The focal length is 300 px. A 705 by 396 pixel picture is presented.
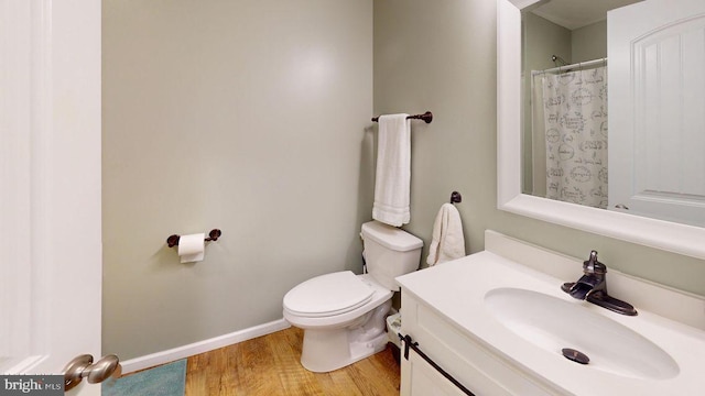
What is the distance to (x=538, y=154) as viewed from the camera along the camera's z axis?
1229mm

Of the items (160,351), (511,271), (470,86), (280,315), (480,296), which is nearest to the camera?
(480,296)

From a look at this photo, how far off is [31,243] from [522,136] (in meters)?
1.48

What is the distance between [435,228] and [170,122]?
1552 millimetres

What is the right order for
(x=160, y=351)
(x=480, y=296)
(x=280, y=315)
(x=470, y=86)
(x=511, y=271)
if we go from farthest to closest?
1. (x=280, y=315)
2. (x=160, y=351)
3. (x=470, y=86)
4. (x=511, y=271)
5. (x=480, y=296)

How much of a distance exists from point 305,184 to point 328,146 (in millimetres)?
311

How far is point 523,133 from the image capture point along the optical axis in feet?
4.09

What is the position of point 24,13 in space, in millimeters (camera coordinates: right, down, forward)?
(-473, -267, 429)

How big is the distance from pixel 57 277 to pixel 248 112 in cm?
150

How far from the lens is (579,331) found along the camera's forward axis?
921 mm

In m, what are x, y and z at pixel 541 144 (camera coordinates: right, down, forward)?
(0.77, -0.22, 1.22)

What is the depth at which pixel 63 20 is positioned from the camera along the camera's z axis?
1.60 ft

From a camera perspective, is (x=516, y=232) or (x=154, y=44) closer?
(x=516, y=232)

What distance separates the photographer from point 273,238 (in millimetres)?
1978

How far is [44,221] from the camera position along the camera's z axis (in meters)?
0.47

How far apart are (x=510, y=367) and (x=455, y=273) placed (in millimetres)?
435

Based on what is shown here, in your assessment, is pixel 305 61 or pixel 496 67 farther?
pixel 305 61

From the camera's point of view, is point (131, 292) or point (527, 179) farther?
point (131, 292)

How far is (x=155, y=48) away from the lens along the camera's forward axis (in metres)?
1.58

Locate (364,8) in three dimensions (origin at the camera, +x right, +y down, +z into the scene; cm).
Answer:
(8, -136, 213)

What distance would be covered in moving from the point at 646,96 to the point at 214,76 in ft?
6.31

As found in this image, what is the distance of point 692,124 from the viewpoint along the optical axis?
83 centimetres

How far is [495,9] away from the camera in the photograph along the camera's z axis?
128 centimetres
